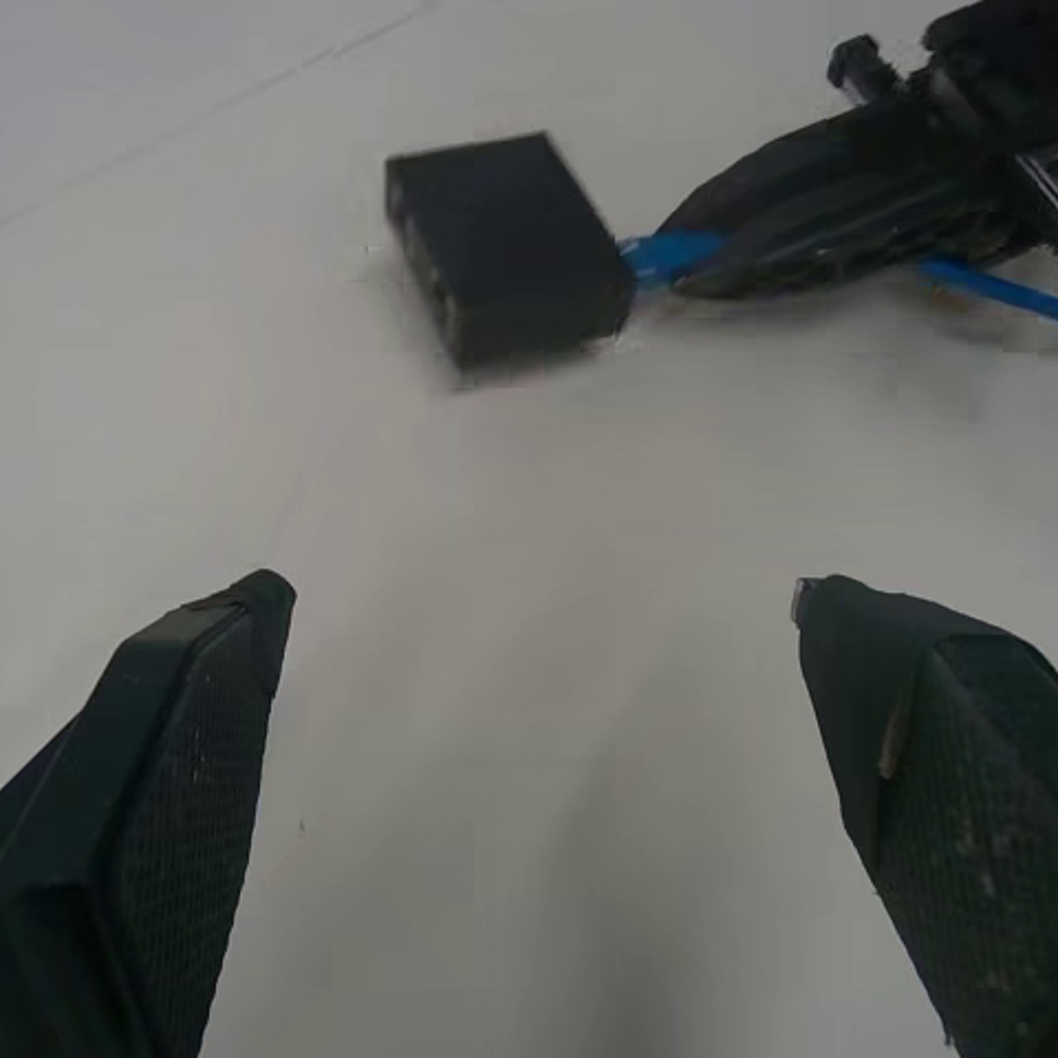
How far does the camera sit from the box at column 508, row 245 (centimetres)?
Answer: Approximately 20.3 cm
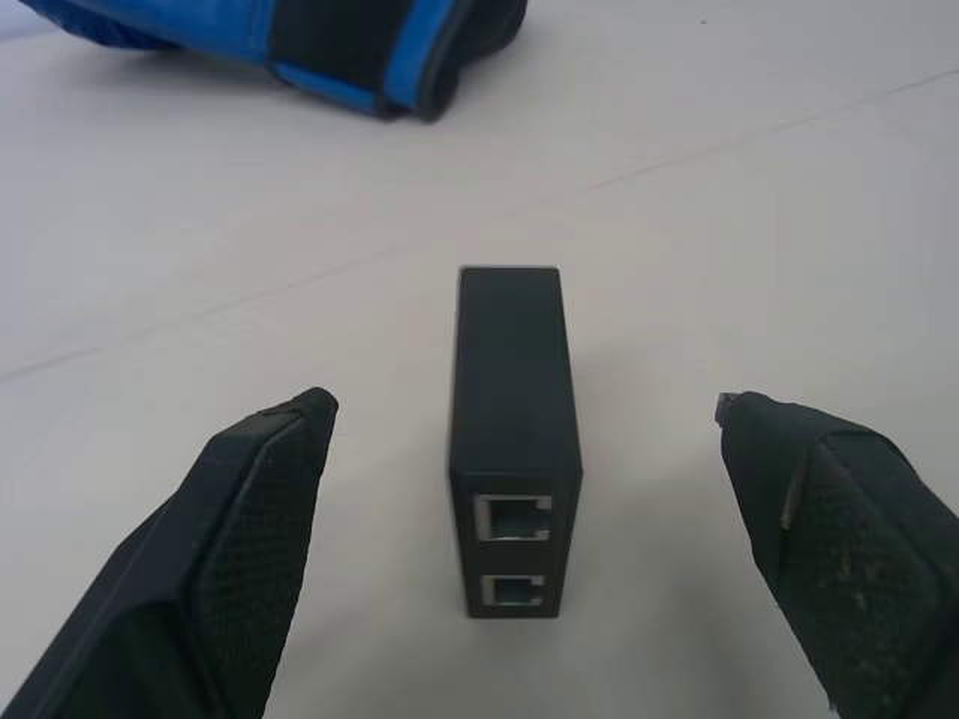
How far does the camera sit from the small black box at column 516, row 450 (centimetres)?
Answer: Approximately 8.7 cm
